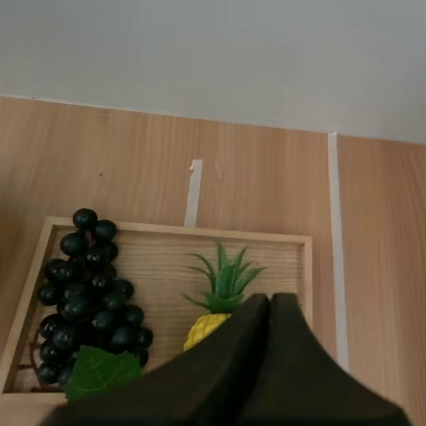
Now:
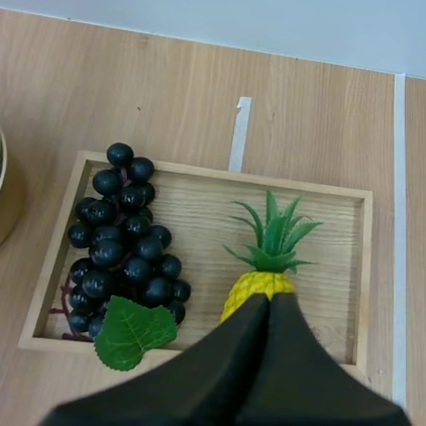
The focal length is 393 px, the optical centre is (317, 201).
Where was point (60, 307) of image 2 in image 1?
[28, 363]
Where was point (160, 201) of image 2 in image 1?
[122, 257]
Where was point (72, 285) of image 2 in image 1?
[41, 340]
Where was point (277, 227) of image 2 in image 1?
[227, 274]
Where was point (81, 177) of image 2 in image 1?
[48, 240]
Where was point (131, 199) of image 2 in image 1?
[96, 257]
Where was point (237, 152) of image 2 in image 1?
[192, 209]
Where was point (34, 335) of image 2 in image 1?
[4, 391]
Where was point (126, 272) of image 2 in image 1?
[93, 323]
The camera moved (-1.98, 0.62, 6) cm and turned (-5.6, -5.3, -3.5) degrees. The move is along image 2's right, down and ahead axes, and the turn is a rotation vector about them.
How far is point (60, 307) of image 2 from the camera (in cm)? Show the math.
In image 1: (28, 363)
Lens distortion: too large to triangulate
Estimated depth: about 30.9 cm
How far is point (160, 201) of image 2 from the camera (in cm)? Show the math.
In image 1: (122, 257)
Lens distortion: small
Corrected for the turn = (122, 257) rotated by (5.6, 5.3, 3.5) degrees = (165, 206)
Parallax in x = 165 - 160 = 5 px, too small to triangulate
Estimated depth: about 34.7 cm
